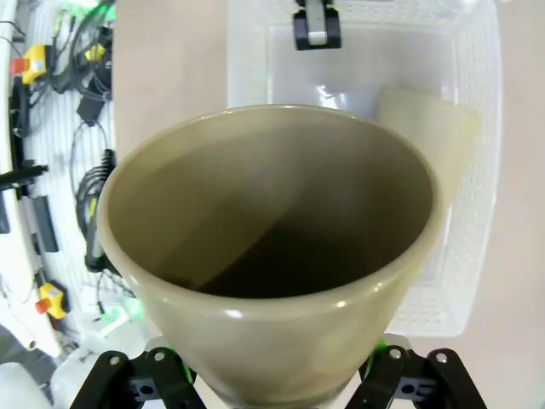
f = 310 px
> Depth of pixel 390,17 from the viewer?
approx. 9.3 inches
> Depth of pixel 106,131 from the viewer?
approx. 20.7 inches
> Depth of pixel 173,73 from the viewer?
approx. 12.3 inches
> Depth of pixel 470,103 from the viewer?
approx. 9.4 inches
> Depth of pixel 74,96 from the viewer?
approx. 20.9 inches
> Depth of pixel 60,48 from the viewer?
approx. 18.2 inches
